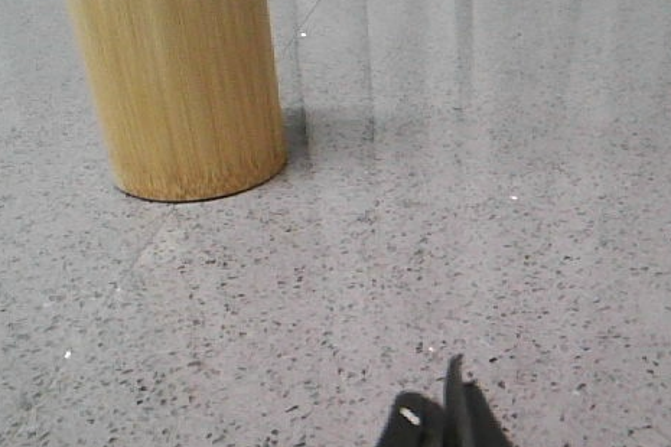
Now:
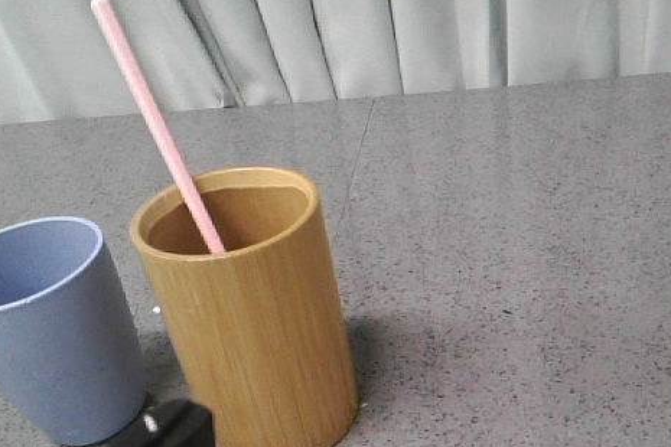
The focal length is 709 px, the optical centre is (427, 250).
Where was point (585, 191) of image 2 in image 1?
[545, 39]
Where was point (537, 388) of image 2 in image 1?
[483, 156]
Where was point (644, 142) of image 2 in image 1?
[608, 12]
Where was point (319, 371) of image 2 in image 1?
[239, 75]
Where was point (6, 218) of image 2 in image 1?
out of view
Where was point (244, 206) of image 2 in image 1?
out of view
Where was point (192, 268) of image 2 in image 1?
out of view
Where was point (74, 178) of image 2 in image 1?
[2, 17]
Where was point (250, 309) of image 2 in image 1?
out of view
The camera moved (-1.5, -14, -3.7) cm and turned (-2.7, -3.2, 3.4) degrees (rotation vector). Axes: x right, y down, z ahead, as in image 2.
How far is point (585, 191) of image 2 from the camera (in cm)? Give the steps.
In image 1: (545, 39)
Lens distortion: small
With the camera's turn undone = (545, 39) rotated by (2.7, 3.2, -3.4) degrees = (574, -8)
Disparity in y = -8 − 191 = -199 px
Pixels from centre = -8 − 250 = -258 px
Depth = (focal length × move down − pixels from centre × move ahead) / disparity = (709 × (-14) − (-258) × (-3.7)) / (-199) = (-9926 − 954.6) / (-199) = -10880.6 / (-199) = 54.7 cm
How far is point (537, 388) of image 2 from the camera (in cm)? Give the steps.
In image 1: (483, 156)
Lens distortion: small
With the camera's turn undone = (483, 156) rotated by (2.7, 3.2, -3.4) degrees = (517, 117)
Disparity in y = 117 − 388 = -271 px
Pixels from centre = 117 − 250 = -133 px
Depth = (focal length × move down − pixels from centre × move ahead) / disparity = (709 × (-14) − (-133) × (-3.7)) / (-271) = (-9926 − 492.1) / (-271) = -10418.1 / (-271) = 38.4 cm
